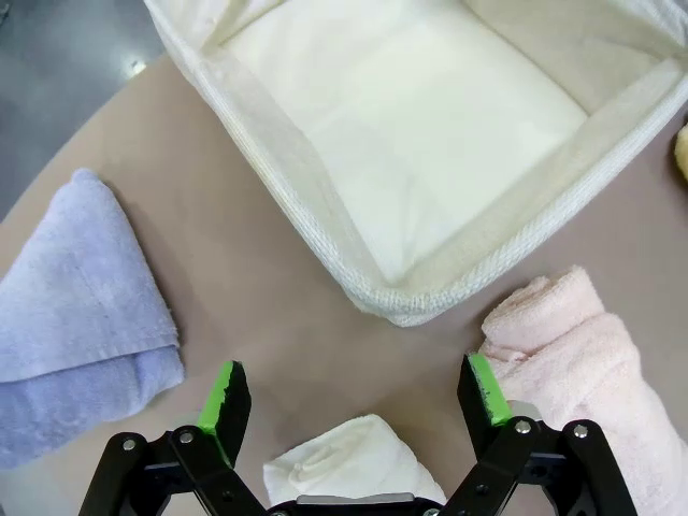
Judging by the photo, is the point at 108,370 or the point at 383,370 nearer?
the point at 108,370

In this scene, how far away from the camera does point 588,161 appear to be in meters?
0.121

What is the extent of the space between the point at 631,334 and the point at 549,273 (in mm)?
81

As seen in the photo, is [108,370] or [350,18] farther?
[350,18]

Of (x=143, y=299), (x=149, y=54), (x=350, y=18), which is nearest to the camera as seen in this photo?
(x=143, y=299)

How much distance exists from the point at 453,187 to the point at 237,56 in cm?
19.7

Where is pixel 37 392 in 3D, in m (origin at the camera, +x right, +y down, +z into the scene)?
(-0.156, 0.067, 0.146)

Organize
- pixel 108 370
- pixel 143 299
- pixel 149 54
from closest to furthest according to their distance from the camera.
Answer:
pixel 108 370, pixel 143 299, pixel 149 54

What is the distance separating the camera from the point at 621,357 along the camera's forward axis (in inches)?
5.85

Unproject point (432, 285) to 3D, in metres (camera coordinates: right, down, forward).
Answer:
(0.027, 0.007, 0.116)

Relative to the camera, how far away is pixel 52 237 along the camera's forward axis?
0.685 feet

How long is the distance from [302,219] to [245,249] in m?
0.154

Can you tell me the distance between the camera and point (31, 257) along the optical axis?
0.621 ft

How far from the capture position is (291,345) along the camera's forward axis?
252 millimetres

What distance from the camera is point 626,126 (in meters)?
0.120

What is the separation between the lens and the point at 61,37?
1.537 meters

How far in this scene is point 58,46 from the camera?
1.526 meters

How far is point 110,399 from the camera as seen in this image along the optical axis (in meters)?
0.191

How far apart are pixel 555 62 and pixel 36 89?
7.826 feet

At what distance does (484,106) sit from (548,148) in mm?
54

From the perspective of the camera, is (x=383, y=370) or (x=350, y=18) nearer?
(x=383, y=370)

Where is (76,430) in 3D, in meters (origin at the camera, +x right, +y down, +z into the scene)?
(-0.151, 0.096, 0.170)

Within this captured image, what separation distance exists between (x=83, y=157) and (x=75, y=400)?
239 mm
